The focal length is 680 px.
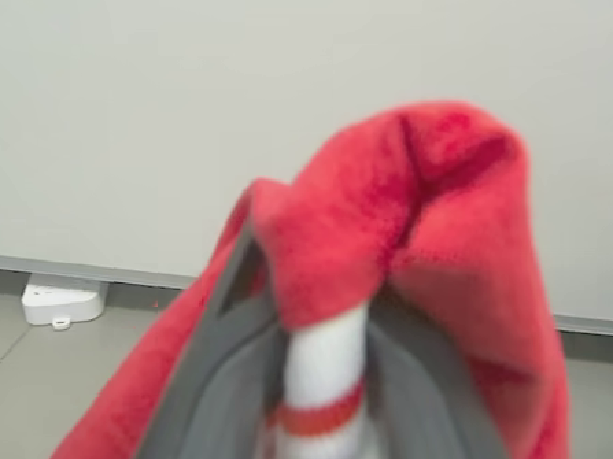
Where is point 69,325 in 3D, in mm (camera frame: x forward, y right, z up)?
(838, -292, -117)

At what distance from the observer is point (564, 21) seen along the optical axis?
52.5cm

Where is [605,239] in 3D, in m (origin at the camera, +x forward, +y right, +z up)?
(0.637, 0.287, -0.009)

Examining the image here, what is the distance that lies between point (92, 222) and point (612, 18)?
1.861 ft

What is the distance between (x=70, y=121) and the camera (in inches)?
26.96

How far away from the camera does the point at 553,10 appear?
1.717ft

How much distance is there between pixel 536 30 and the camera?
0.535 metres

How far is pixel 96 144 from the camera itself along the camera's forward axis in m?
0.695

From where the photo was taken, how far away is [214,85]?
626 mm

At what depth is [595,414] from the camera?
697mm

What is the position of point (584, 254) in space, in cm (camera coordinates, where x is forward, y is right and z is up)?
(65.0, 27.2, -2.4)

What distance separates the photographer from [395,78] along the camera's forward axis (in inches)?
23.03

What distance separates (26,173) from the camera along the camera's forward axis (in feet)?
2.417
